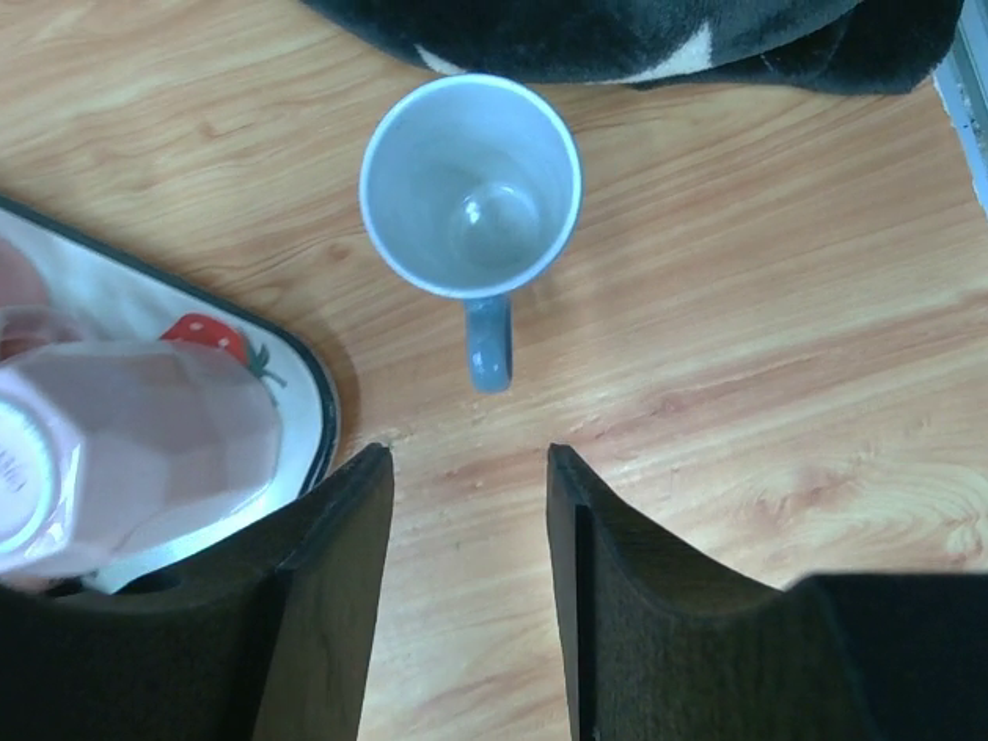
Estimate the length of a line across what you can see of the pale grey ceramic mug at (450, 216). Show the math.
Physical size ≈ 6.5 cm
Endpoints: (360, 180), (555, 260)
Size in the image = sqrt((555 - 360)^2 + (260 - 180)^2) = 211 px
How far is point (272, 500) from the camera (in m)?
0.301
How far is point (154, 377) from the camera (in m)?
0.231
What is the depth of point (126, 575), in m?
0.313
